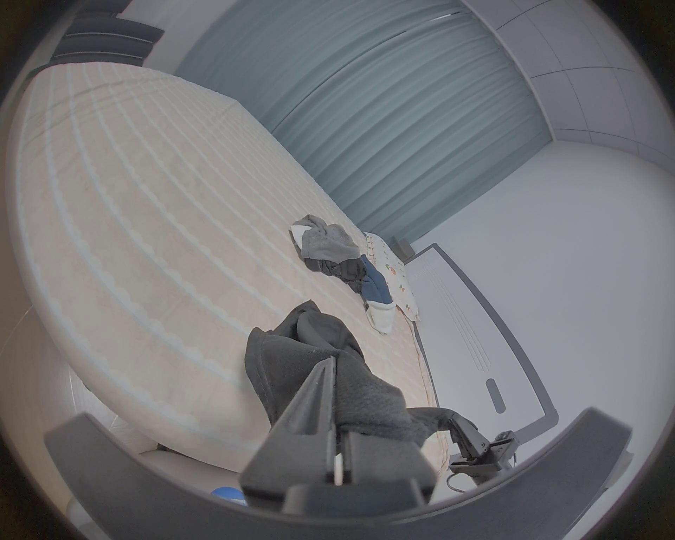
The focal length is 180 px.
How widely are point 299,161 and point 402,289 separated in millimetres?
1391

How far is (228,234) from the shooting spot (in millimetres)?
336

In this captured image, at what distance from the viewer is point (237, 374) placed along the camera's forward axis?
210mm

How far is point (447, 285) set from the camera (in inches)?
42.20

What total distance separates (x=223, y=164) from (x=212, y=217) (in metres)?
0.25

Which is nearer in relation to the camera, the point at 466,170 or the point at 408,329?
the point at 408,329

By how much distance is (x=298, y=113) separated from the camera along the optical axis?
1.25 m

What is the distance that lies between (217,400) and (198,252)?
0.23 metres

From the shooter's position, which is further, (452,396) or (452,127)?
(452,127)

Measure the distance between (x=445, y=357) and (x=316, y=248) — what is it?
2.673 feet

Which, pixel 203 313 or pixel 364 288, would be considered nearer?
pixel 203 313

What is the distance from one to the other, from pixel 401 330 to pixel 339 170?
1.39 metres

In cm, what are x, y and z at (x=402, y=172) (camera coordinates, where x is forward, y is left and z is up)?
(147.3, -58.7, 87.5)

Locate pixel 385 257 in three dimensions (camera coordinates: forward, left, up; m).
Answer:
(1.101, -0.302, 0.076)

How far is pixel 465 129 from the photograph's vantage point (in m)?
1.18

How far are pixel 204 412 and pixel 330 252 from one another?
1.518ft

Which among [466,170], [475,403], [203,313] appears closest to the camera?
[203,313]

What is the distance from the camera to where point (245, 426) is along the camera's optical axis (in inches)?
6.74

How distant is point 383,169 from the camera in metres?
1.47

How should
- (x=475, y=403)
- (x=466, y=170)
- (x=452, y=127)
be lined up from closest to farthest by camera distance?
1. (x=475, y=403)
2. (x=452, y=127)
3. (x=466, y=170)

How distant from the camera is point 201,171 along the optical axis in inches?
13.78

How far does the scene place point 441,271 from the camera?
1201 mm

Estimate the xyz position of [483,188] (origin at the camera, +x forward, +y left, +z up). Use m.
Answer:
(1.430, -1.470, 0.817)
